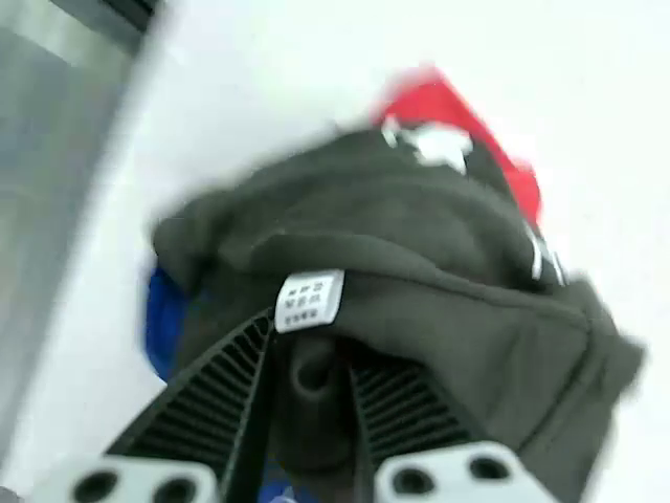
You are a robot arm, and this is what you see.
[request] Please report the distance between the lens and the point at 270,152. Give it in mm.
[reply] It's 349 mm away.
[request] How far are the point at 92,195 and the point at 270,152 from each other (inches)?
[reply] The distance is about 6.5 in.
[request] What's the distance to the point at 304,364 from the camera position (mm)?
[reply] That's 111 mm.
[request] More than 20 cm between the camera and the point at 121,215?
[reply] yes
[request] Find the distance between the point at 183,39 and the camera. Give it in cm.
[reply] Estimated at 39.4 cm.
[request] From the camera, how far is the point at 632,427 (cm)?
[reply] Close to 25.5 cm.
